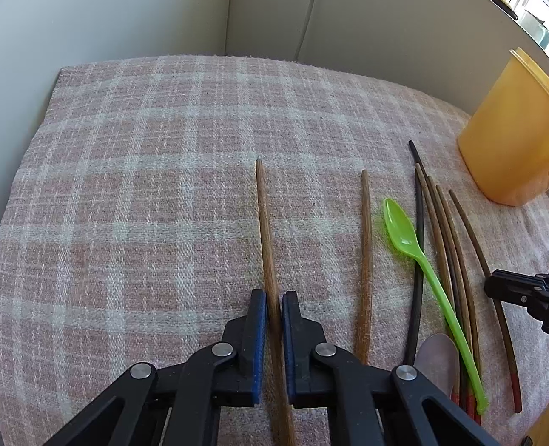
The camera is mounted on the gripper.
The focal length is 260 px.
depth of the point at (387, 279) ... 14.2 centimeters
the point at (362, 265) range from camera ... 14.3 centimeters
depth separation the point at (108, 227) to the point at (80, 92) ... 3.6 centimeters
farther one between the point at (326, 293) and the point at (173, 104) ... The point at (173, 104)
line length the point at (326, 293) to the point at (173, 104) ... 16.3 centimeters
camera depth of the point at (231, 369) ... 6.8 centimeters
